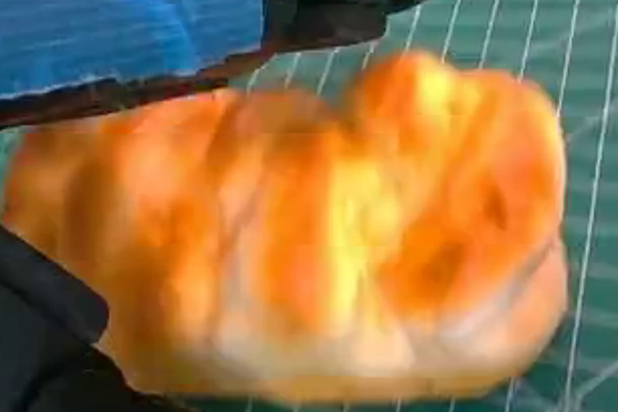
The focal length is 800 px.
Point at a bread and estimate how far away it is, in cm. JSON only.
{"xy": [289, 247], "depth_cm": 12.8}
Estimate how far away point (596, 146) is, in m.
0.174
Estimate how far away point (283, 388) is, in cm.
13.6
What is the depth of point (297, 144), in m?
0.136
